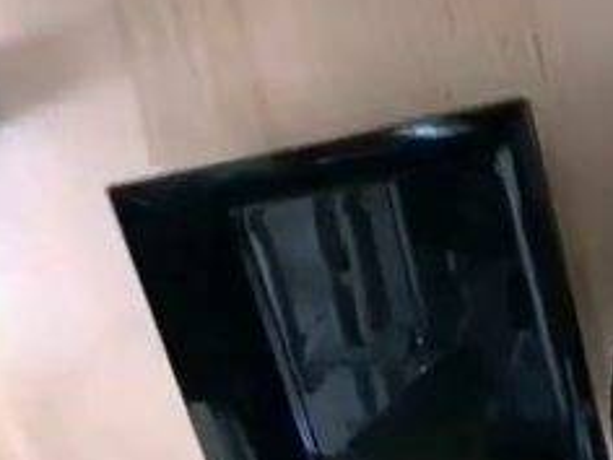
Please determine how far apart the small square plate near column 349, row 302 and the spot at pixel column 63, row 385 are.
Answer:
It comes to 6.9 centimeters.
Please determine how far apart the spot at pixel column 263, row 139 and the spot at pixel column 593, row 391 are.
Answer:
It comes to 6.4 centimeters.
Please determine how far apart the spot at pixel column 393, row 307 and the spot at pixel column 375, row 11 are.
Answer:
It comes to 4.3 centimeters.
Please determine how far apart the spot at pixel column 593, row 61 and the spot at pixel column 554, row 89 are.
Answer:
It comes to 0.7 centimeters.
